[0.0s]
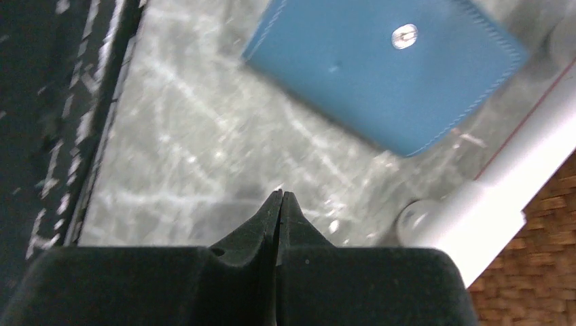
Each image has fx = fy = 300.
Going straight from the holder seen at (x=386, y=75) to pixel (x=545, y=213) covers 152 mm.
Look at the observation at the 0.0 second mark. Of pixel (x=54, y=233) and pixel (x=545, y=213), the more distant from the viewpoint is pixel (x=545, y=213).
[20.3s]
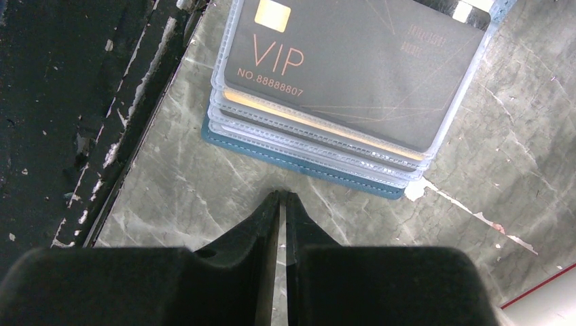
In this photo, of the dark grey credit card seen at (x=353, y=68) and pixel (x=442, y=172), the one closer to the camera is the dark grey credit card seen at (x=353, y=68).
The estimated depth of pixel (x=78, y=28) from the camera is 123 mm.
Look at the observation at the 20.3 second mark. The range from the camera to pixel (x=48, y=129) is 138 mm.
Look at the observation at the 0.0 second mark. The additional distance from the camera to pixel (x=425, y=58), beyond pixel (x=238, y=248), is 49 mm.
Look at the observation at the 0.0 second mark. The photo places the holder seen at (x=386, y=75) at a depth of 130 mm.
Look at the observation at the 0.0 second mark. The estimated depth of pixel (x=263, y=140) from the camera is 160 mm.
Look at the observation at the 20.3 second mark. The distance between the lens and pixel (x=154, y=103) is 136 mm.
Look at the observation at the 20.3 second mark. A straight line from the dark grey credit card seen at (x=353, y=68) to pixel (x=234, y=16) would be 46 mm long.
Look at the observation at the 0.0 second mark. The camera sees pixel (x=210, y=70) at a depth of 143 mm.
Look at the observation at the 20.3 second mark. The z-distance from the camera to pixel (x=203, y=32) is 126 mm.
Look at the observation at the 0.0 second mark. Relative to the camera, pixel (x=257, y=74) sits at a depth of 149 mm.
